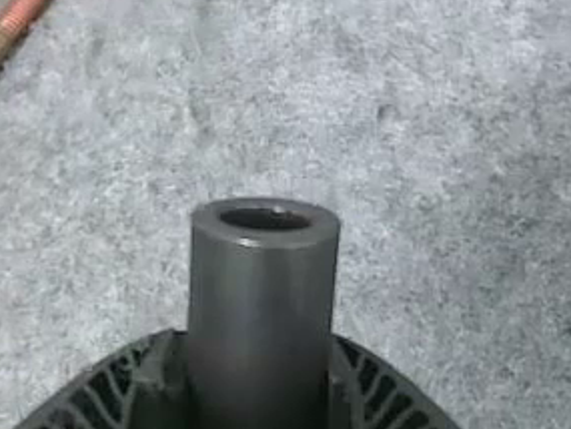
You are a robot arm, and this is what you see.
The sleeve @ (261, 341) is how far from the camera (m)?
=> 0.118
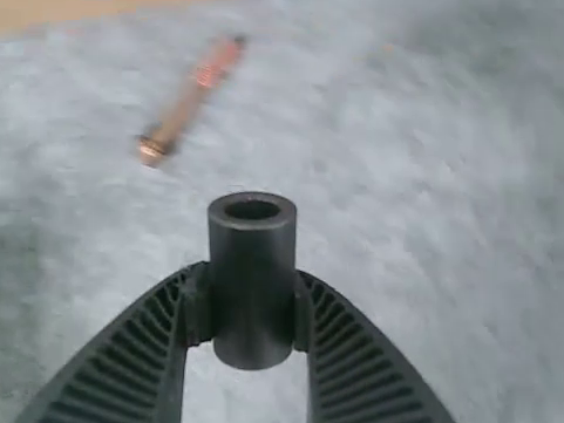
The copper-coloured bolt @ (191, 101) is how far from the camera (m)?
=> 0.266
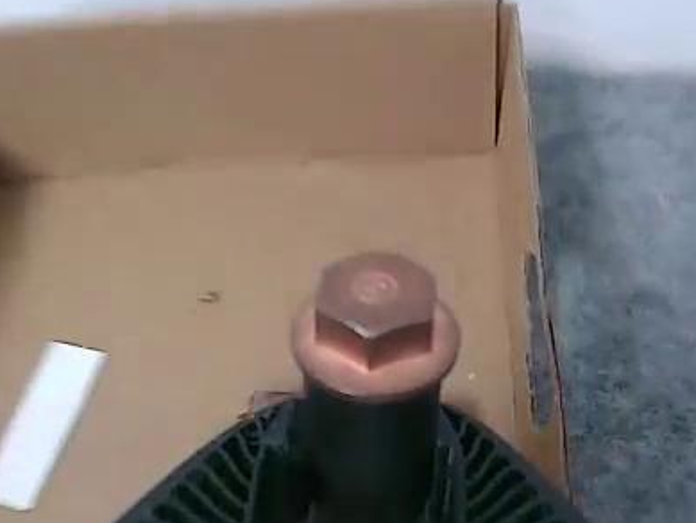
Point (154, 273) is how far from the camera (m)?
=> 0.278
